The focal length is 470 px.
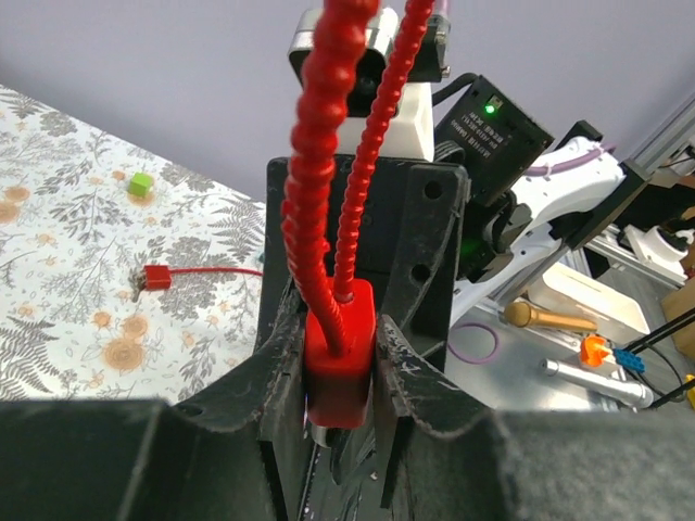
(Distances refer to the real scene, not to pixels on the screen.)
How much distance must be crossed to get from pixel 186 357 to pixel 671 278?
1287 mm

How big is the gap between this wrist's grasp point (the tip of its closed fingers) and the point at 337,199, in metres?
0.072

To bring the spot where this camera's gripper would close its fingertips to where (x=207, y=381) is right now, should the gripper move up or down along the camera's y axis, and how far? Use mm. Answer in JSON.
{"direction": "down", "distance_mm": 129}

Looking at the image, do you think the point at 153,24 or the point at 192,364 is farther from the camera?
the point at 153,24

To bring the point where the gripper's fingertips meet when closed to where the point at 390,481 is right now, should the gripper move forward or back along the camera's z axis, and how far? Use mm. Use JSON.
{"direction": "back", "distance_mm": 62}

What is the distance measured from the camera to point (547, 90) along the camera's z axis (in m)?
0.676

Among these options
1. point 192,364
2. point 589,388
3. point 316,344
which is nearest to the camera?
point 316,344

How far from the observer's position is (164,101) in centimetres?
77.7

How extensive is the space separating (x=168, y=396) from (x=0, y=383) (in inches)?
6.57

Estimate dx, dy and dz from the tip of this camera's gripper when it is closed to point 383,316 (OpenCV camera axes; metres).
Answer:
(0.014, -0.004, -0.009)

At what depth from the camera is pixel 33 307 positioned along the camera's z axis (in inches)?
21.32

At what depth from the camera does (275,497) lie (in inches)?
3.14

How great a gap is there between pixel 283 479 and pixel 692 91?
2.611 ft

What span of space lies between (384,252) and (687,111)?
674mm

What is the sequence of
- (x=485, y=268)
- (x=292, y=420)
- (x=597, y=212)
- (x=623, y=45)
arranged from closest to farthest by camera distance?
(x=292, y=420) < (x=485, y=268) < (x=597, y=212) < (x=623, y=45)

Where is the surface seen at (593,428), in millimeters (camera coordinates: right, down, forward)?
(18, 12, 33)

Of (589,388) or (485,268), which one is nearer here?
(485,268)

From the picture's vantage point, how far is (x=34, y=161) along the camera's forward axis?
687 mm

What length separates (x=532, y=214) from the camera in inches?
14.41

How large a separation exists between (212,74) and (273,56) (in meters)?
0.106

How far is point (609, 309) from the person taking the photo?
961mm

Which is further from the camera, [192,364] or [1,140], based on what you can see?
[1,140]

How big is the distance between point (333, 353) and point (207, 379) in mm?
499

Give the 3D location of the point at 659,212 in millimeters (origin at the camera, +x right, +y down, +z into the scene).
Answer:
(859, -133, 1279)

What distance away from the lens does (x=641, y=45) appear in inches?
24.44

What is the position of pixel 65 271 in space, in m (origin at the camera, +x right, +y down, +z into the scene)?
(-0.360, 0.015, 0.590)

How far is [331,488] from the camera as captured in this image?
540 millimetres
